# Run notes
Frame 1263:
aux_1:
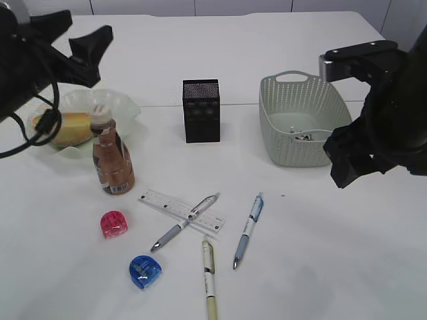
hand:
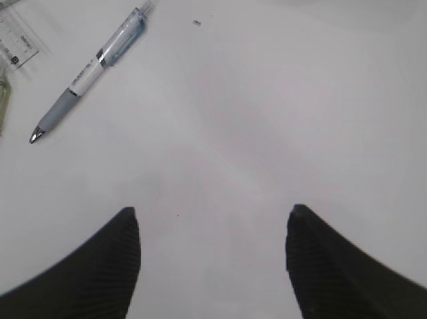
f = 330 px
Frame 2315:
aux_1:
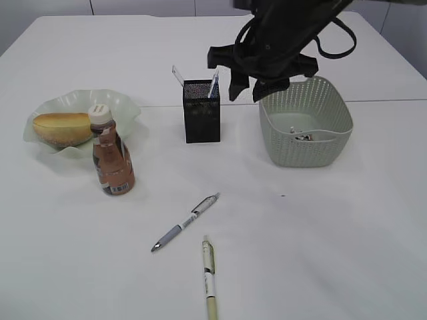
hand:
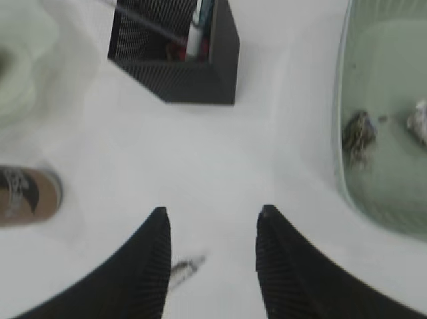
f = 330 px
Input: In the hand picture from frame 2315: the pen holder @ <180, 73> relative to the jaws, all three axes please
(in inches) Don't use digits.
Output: Left by one inch, up by one inch, forward by five inches.
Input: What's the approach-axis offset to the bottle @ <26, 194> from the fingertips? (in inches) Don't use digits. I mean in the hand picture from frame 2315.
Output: Six inches.
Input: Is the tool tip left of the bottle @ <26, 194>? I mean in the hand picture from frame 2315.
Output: No.
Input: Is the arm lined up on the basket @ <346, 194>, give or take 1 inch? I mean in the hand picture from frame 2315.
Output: No.
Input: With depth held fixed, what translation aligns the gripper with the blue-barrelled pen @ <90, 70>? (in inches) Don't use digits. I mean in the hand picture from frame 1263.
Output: Left by four inches, up by one inch.
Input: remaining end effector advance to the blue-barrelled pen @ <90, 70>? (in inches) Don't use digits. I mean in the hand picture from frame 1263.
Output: Six inches.
